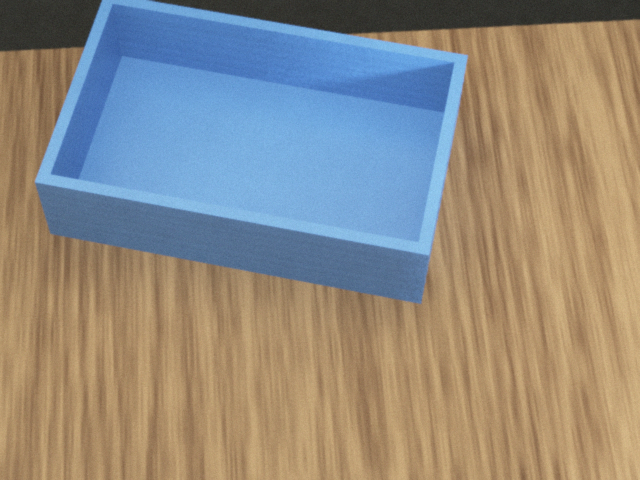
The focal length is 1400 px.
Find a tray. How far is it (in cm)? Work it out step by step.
Pixel: (255, 147)
Endpoints: (63, 107), (444, 179)
Span in pixels = √((444 − 63)² + (179 − 107)²) = 388 px
True span ≈ 12.1 cm
Depth = focal length × true span ÷ span in pixels = 1400 × 12.1 ÷ 388 = 43.7 cm
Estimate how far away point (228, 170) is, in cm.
45.8
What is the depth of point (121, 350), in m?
0.428
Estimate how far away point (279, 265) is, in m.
0.435
